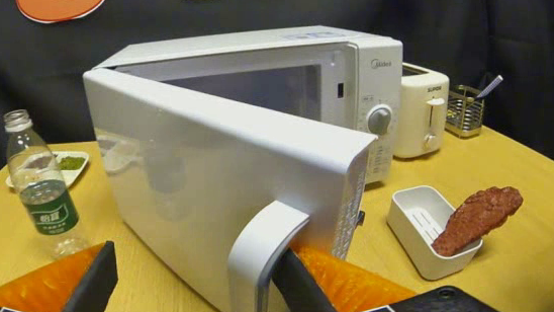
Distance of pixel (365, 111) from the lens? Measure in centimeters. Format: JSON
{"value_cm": 40.2}
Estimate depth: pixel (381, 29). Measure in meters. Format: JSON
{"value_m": 0.849}
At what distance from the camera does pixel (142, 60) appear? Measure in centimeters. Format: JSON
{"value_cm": 31.4}
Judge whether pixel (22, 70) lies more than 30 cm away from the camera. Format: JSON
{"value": true}
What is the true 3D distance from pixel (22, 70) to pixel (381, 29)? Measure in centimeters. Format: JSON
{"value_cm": 99.0}
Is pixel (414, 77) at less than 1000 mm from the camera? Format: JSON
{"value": true}
